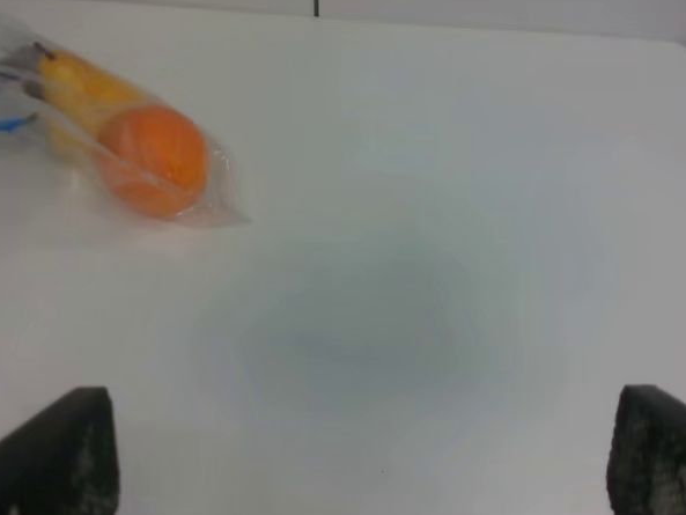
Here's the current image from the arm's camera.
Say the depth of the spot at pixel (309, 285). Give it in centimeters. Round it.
47
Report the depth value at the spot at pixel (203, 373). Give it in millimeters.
431
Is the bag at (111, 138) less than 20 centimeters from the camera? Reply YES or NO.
NO
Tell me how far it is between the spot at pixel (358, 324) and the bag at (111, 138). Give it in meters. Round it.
0.21
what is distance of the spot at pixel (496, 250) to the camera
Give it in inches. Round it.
19
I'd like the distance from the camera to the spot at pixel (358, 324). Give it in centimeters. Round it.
45
